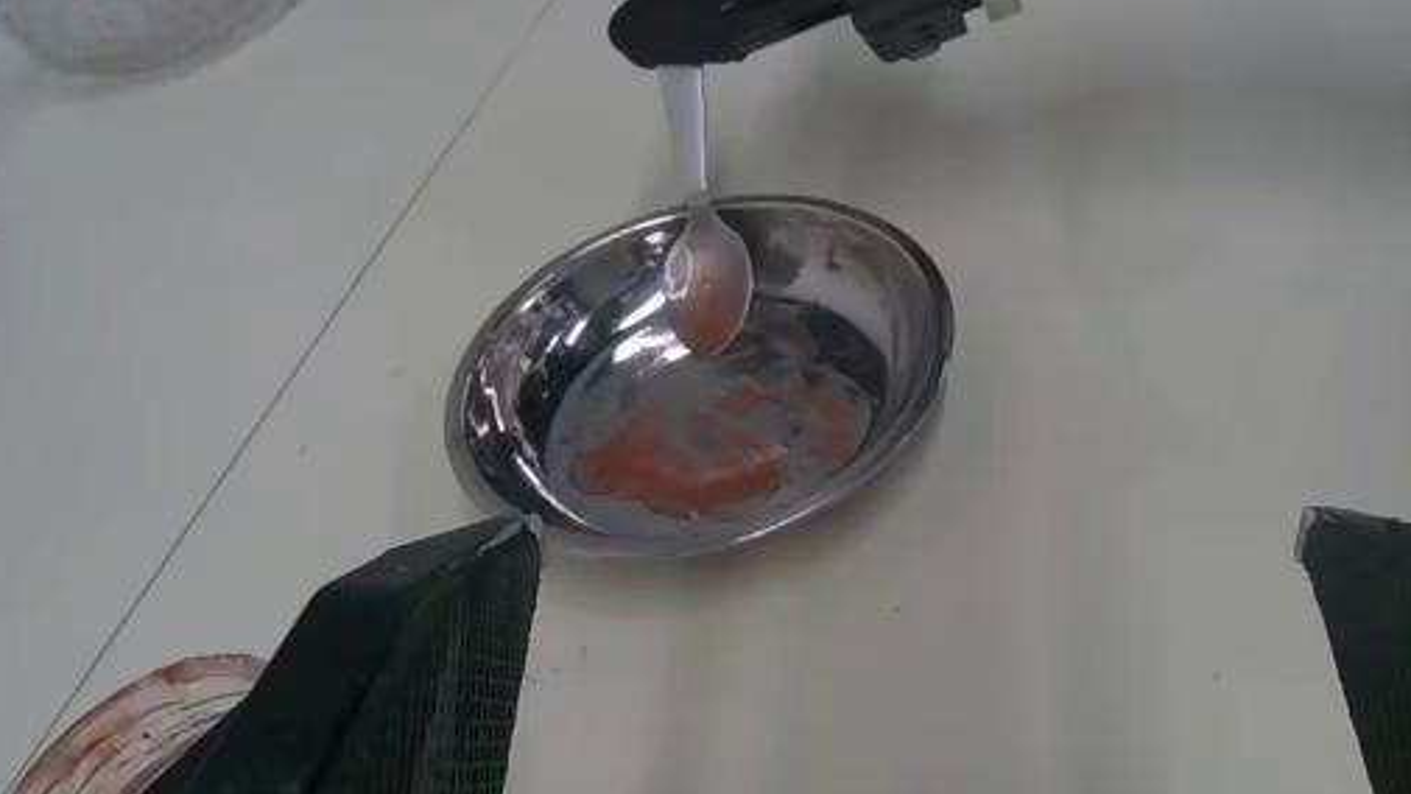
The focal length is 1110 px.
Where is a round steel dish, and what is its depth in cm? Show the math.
Position in the image: (847, 325)
Edge pixels: (447, 442), (951, 316)
Apparent size = √((951 - 447)² + (442 - 316)²) = 520 px
True size ≈ 13.9 cm
Depth = focal length · true size / apparent size = 1110 · 13.9 / 520 = 29.7 cm
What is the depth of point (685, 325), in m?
0.337
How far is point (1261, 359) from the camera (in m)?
0.293
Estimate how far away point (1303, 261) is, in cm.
31.7
